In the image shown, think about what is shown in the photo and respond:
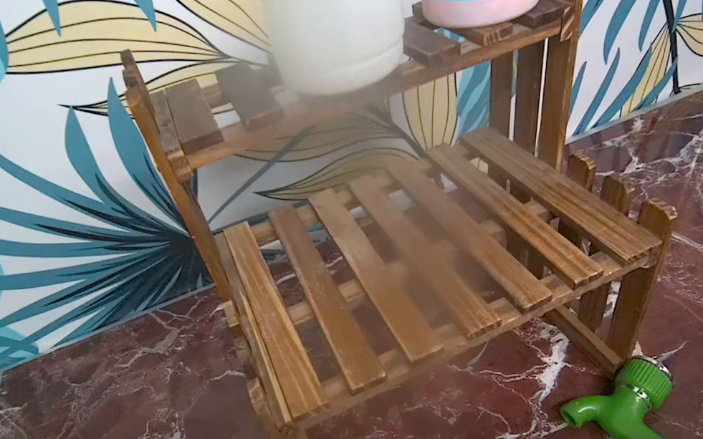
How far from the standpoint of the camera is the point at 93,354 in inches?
22.10

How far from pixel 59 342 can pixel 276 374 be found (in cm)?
45.7

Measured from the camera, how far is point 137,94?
0.950 feet

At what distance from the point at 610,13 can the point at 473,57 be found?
491mm

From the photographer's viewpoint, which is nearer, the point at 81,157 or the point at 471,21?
the point at 471,21

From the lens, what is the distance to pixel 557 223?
407 millimetres

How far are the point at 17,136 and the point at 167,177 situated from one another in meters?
0.304

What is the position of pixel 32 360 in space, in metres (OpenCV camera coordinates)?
(-0.388, 0.163, 0.569)

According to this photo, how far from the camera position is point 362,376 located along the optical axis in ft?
0.949

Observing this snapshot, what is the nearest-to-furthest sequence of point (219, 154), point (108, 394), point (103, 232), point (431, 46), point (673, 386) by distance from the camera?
point (219, 154)
point (431, 46)
point (673, 386)
point (108, 394)
point (103, 232)

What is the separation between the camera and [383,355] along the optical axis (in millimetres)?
311

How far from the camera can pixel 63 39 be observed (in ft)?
1.585

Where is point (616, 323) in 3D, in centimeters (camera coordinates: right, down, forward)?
(22.9, 8.6, 40.6)

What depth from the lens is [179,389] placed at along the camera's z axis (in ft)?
1.632

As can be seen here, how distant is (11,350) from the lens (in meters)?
0.591

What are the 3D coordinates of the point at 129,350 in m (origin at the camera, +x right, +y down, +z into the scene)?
(-0.264, 0.148, 0.557)

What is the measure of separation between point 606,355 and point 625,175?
318 mm

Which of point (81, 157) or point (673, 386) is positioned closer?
point (673, 386)

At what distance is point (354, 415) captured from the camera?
0.437m

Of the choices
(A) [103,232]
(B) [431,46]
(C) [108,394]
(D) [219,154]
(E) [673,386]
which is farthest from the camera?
(A) [103,232]

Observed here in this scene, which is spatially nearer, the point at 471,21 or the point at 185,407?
the point at 471,21

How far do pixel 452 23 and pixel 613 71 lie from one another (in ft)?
1.732

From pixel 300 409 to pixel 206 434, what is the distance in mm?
223
